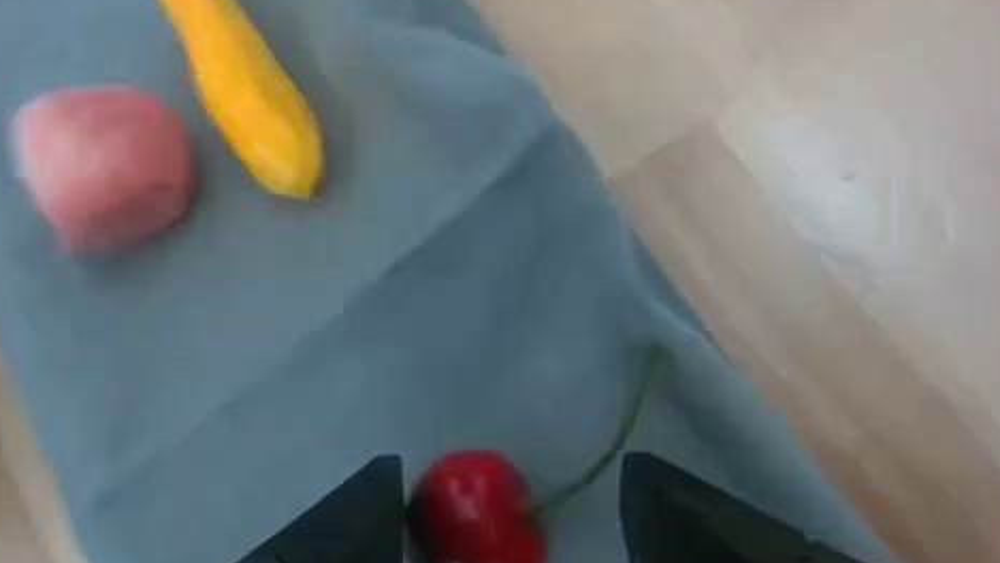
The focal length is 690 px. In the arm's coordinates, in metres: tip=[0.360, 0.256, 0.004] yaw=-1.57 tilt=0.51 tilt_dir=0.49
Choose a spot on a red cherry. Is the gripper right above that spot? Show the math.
Red cherry: at (478, 525)
Going straight down, the gripper lands at: (514, 476)
Offset right in the image ~ -0.005 m
Offset up in the image ~ -0.007 m
Image right, in the arm's axes = (cos(yaw), sin(yaw)) = (cos(-1.57), sin(-1.57)) = (0.001, -1.000)
Image up, in the arm's axes = (-sin(yaw), cos(yaw)) = (1.000, 0.001)
Move = offset right * image right + offset up * image up = -0.005 * (0.001, -1.000) + (-0.007) * (1.000, 0.001) = (-0.007, 0.005) m
Target = tip + move = (0.360, 0.256) + (-0.007, 0.005) = (0.353, 0.261) m
Distance to move = sqrt((-0.007)**2 + 0.005**2) = 0.009 m
Lined up (within 0.02 m)? 0.009 < 0.02, so yes
